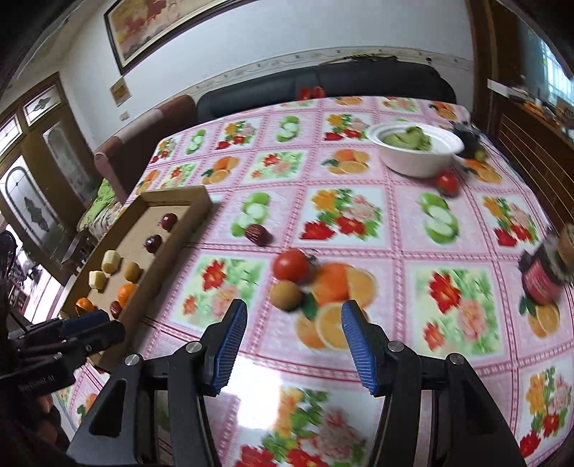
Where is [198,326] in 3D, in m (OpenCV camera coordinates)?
(-0.098, 0.082, 0.204)

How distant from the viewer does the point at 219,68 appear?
50.09 inches

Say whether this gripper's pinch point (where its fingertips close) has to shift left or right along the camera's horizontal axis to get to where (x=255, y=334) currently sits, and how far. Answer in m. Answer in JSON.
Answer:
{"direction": "left", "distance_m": 0.035}

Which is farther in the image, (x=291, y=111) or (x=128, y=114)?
(x=128, y=114)

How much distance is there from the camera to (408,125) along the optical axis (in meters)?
0.301

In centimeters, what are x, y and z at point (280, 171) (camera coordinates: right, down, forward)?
(-2.1, -12.6, 35.2)

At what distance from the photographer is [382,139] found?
293 millimetres

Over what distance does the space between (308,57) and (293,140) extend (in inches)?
52.99

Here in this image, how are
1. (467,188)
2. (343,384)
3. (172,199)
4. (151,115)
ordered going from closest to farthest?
(343,384)
(467,188)
(172,199)
(151,115)

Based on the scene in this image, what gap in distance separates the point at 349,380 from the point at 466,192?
0.289 meters

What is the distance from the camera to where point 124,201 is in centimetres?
115.4

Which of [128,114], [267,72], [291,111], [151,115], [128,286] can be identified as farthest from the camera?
[128,114]

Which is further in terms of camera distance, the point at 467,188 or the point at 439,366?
the point at 467,188

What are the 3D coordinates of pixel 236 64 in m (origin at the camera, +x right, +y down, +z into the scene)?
(-0.441, -1.425, 1.237)

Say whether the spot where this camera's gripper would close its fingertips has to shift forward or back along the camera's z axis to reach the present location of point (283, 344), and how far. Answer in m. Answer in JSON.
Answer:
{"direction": "forward", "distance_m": 0.048}

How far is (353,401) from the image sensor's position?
13.2 centimetres

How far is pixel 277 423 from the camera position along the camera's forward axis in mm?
130

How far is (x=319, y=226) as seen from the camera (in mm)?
258

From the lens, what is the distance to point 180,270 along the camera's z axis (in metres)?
0.262

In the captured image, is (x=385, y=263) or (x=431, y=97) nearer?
(x=385, y=263)

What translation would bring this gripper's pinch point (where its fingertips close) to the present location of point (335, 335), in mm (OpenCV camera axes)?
(35, 38, 44)

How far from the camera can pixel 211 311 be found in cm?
21.3

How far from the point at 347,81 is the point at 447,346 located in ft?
4.724

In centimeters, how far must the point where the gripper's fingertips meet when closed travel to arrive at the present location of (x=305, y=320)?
6.6

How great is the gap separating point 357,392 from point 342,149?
366mm

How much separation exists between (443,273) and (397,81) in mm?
1409

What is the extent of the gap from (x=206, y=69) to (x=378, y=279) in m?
2.012
